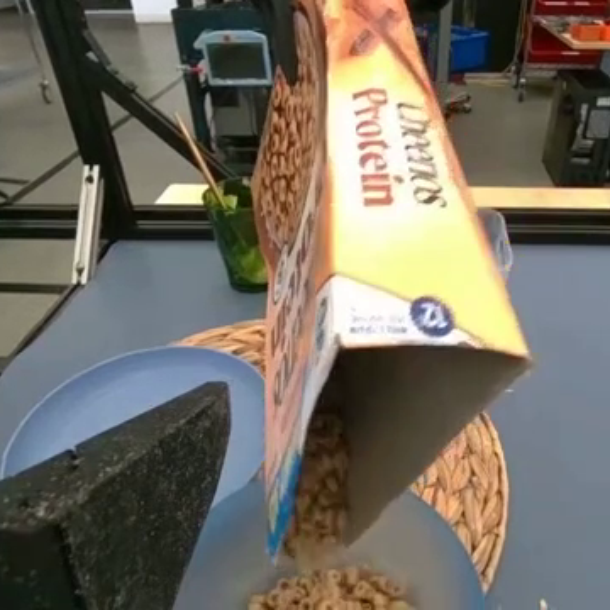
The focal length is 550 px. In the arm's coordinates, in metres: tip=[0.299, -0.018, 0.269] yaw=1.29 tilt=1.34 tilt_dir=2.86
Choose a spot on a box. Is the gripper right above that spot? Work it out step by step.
Box: pixel (393, 329)
Spot straight below the gripper: below the image
Offset right in the image ~ -0.005 m
Offset up in the image ~ 0.029 m
Image right, in the arm's axes = (cos(yaw), sin(yaw)) = (cos(1.29), sin(1.29)) = (0.277, 0.961)
Image up, in the arm's axes = (-sin(yaw), cos(yaw)) = (-0.961, 0.277)
Move = offset right * image right + offset up * image up = -0.005 * (0.277, 0.961) + 0.029 * (-0.961, 0.277) = (-0.029, 0.003) m
Target = tip + move = (0.299, -0.018) + (-0.029, 0.003) = (0.270, -0.015) m
Length of the move = sqrt((-0.029)**2 + 0.003**2) = 0.029 m
Lined up (within 0.02 m)? 0.029 >= 0.02, so no
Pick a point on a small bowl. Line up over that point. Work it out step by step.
Small bowl: pixel (409, 548)
Spot straight below the gripper: below the image
Offset right in the image ~ 0.008 m
Offset up in the image ~ 0.110 m
Image right, in the arm's axes = (cos(yaw), sin(yaw)) = (cos(1.29), sin(1.29)) = (0.277, 0.961)
Image up, in the arm's axes = (-sin(yaw), cos(yaw)) = (-0.961, 0.277)
Move = offset right * image right + offset up * image up = 0.008 * (0.277, 0.961) + 0.110 * (-0.961, 0.277) = (-0.103, 0.038) m
Target = tip + move = (0.299, -0.018) + (-0.103, 0.038) = (0.196, 0.020) m
Length of the move = sqrt((-0.103)**2 + 0.038**2) = 0.110 m
Lined up before moving (within 0.02 m)? 0.110 >= 0.02, so no
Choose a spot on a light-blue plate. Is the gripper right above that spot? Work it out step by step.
Light-blue plate: pixel (149, 375)
Spot straight below the gripper: below the image
Offset right in the image ~ -0.206 m
Offset up in the image ~ 0.281 m
Image right, in the arm's axes = (cos(yaw), sin(yaw)) = (cos(1.29), sin(1.29)) = (0.277, 0.961)
Image up, in the arm's axes = (-sin(yaw), cos(yaw)) = (-0.961, 0.277)
Move = offset right * image right + offset up * image up = -0.206 * (0.277, 0.961) + 0.281 * (-0.961, 0.277) = (-0.327, -0.120) m
Target = tip + move = (0.299, -0.018) + (-0.327, -0.120) = (-0.028, -0.138) m
Length of the move = sqrt((-0.327)**2 + (-0.120)**2) = 0.348 m
Lined up (within 0.02 m)? 0.348 >= 0.02, so no
